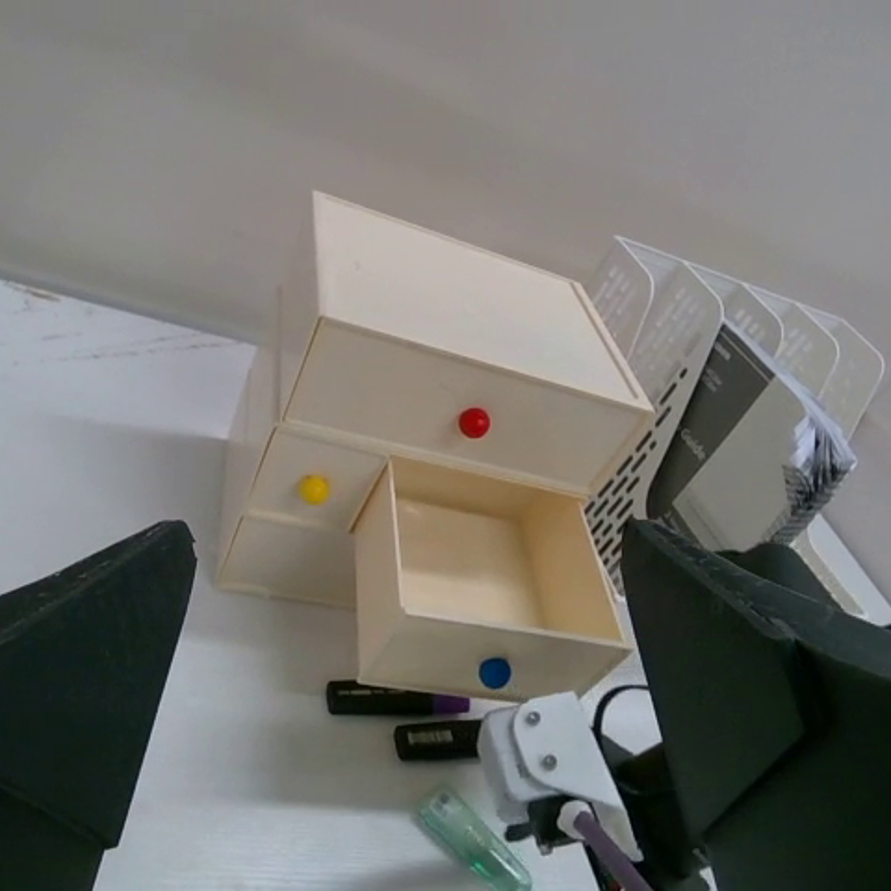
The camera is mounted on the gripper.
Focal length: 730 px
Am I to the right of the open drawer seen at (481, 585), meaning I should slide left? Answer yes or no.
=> no
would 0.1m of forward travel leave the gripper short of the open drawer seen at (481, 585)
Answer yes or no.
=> yes
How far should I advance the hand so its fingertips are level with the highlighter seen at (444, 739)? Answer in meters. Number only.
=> 0.079
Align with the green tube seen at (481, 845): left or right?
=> right
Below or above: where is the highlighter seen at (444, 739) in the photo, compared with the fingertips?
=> below
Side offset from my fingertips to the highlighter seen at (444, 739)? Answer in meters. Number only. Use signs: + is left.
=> -0.016
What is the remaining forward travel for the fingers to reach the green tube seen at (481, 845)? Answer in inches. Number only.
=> 0.6
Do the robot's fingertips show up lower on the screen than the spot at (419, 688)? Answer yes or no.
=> no
